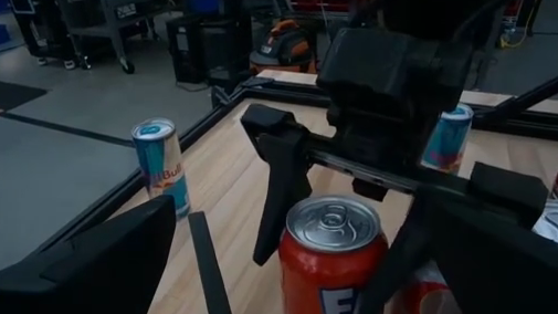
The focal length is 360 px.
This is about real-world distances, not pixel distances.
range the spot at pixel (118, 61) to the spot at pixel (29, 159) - 1.91 meters
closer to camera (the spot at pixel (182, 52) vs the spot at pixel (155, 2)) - the spot at pixel (182, 52)
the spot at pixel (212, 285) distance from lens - 0.40 meters
